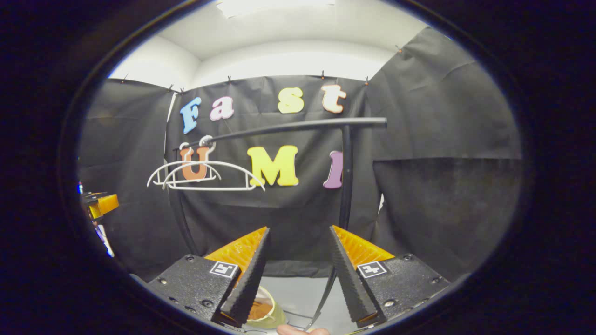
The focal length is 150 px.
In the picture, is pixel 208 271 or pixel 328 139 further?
pixel 328 139

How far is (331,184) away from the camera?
1091 mm

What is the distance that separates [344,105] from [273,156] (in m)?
0.719

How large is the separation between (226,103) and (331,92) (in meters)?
0.845

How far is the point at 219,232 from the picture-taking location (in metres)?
1.063

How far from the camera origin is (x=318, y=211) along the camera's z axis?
1.117 meters

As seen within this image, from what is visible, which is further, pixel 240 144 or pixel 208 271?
pixel 240 144

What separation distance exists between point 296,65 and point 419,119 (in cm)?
112.9

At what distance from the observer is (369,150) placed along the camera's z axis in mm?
1051

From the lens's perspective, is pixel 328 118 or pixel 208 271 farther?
pixel 328 118

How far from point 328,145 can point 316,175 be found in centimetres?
26.2

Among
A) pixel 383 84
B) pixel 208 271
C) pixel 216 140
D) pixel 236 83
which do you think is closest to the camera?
pixel 208 271

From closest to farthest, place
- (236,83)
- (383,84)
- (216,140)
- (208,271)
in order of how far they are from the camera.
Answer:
(208,271) < (216,140) < (383,84) < (236,83)

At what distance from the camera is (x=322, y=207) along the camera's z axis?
1117 millimetres

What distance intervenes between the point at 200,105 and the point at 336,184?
1.358m

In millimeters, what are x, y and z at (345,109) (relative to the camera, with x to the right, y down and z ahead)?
(361, -549, 1043)

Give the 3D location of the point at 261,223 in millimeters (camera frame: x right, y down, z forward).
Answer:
(-298, 469, 1088)

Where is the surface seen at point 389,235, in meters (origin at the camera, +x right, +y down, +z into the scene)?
(0.637, 0.512, 0.825)

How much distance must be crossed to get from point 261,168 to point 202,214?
0.715 meters

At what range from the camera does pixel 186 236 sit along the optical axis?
87.5cm

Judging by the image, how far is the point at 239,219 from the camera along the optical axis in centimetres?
107.0

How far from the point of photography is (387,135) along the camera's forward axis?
0.849m

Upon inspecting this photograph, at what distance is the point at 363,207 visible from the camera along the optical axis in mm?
1071
